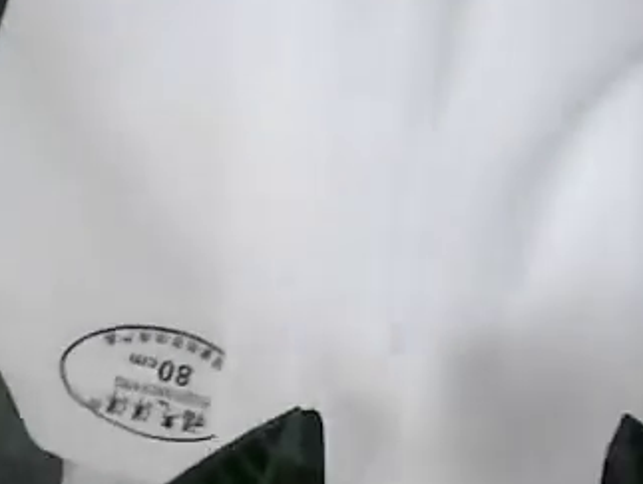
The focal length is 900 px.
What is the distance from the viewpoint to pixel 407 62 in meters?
0.145

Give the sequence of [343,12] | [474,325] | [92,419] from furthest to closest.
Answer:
[92,419] > [474,325] > [343,12]

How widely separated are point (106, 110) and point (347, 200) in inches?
1.72

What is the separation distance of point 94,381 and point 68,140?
5.1 cm

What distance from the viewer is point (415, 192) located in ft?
0.510

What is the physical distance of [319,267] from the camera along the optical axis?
165 millimetres

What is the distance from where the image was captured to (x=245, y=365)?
17.7 cm

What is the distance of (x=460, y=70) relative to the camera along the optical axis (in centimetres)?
14.4

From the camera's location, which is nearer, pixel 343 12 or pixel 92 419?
pixel 343 12

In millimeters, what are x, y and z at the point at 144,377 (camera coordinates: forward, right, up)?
(182, -35, -27)

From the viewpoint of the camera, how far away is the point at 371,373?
17.2cm

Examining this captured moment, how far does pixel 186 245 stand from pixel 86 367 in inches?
1.45

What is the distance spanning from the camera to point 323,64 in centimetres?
14.8

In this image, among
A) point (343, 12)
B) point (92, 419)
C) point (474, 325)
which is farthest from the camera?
point (92, 419)

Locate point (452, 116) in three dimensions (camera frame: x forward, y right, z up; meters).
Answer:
(0.148, 0.022, 0.021)

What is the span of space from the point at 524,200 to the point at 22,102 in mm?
87

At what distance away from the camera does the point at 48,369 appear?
185mm

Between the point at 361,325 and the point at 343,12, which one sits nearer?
the point at 343,12

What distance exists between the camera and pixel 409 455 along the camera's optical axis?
0.579ft

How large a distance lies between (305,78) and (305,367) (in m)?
0.057

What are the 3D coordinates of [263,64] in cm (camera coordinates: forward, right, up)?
(15.0, -0.9, 2.9)

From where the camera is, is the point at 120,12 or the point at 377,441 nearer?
the point at 120,12
